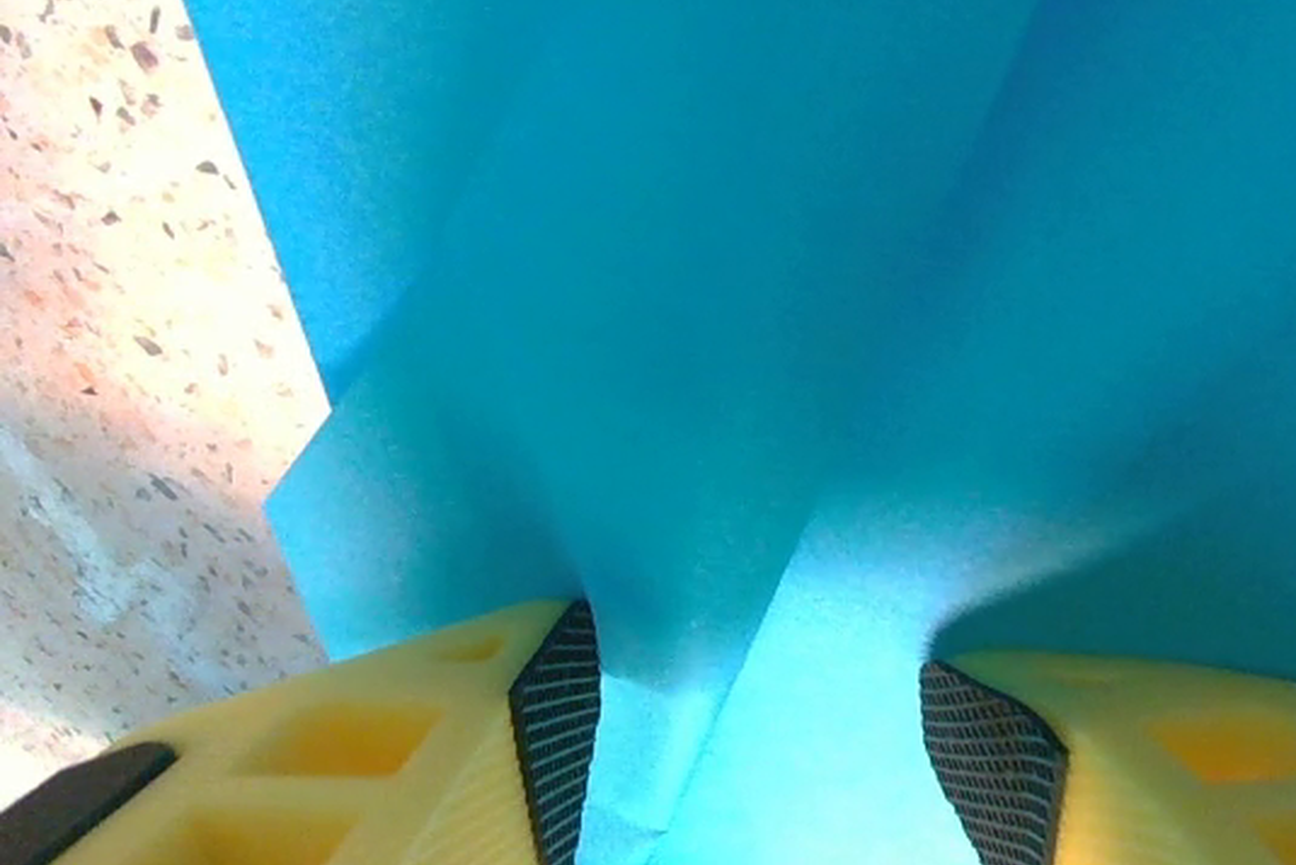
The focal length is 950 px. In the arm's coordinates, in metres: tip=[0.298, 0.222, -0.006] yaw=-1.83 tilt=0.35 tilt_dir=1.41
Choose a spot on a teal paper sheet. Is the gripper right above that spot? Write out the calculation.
Teal paper sheet: at (950, 231)
Where the gripper would land: (792, 647)
Error right in the picture ≈ 0.012 m
Error up in the picture ≈ 0.049 m
Picture right, in the arm's axes = (cos(yaw), sin(yaw)) = (cos(-1.83), sin(-1.83)) = (-0.256, -0.967)
Picture up, in the arm's axes = (-sin(yaw), cos(yaw)) = (0.967, -0.256)
Move = error right · picture right + error up · picture up = 0.012 · (-0.256, -0.967) + 0.049 · (0.967, -0.256) = (0.044, -0.024) m
Target = tip + move = (0.298, 0.222) + (0.044, -0.024) = (0.342, 0.198) m
Distance to move = √(0.044² + (-0.024)²) = 0.050 m
Lined up (within 0.02 m)? 0.050 ≥ 0.02, so no
